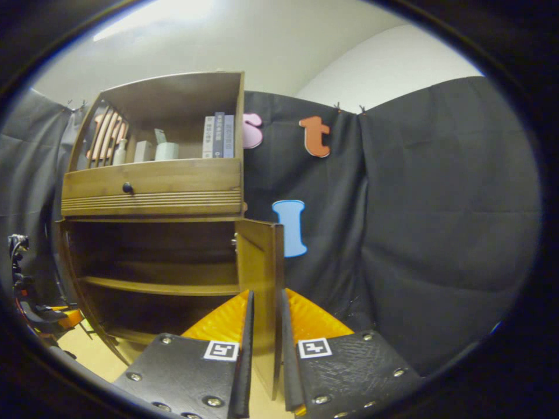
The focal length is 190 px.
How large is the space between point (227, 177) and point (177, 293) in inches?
14.40

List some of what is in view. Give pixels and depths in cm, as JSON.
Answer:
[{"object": "shelf", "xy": [158, 287], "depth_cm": 40.6}]

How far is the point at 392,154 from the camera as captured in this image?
831mm

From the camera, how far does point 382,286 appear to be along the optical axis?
0.754 metres

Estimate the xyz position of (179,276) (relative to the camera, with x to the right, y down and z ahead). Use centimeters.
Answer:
(-32.3, 24.8, 51.3)

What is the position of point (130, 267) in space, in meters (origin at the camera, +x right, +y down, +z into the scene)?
(-0.562, 0.250, 0.516)

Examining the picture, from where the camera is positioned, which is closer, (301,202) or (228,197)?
(228,197)

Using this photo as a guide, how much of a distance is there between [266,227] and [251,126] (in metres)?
0.919

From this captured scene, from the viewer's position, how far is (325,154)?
3.252ft

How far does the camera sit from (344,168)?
0.998m

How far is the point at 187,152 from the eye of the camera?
2.457 ft

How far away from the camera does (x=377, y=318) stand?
734 millimetres

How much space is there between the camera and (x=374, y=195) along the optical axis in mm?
925

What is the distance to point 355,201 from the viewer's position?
3.220 feet

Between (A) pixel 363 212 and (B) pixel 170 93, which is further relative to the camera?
(A) pixel 363 212

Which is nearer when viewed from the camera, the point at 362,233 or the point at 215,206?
the point at 215,206

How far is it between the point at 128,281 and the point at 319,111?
1399 millimetres

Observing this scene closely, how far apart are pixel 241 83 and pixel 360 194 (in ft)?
2.792
